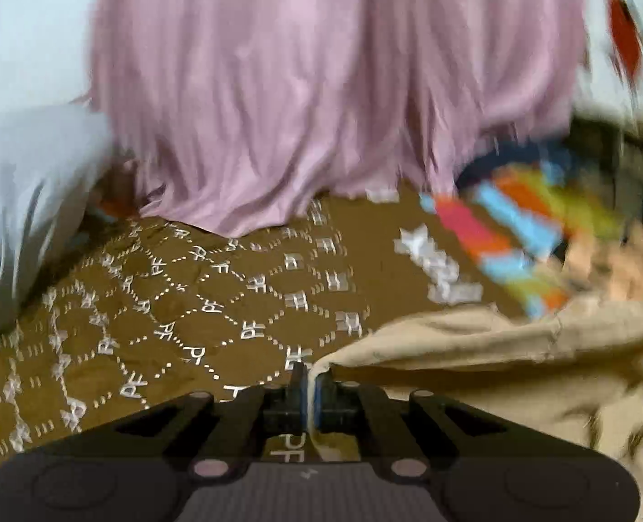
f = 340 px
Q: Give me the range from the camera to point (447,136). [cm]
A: It's about 92.8 centimetres away.
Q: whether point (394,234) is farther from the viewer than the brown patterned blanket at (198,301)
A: Yep.
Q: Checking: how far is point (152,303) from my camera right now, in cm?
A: I'd say 39.0 centimetres.
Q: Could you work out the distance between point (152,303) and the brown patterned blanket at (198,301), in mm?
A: Looks like 64 millimetres.
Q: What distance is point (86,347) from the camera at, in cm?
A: Somewhere near 30.7 centimetres.
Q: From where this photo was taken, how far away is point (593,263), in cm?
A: Its depth is about 44.3 centimetres.
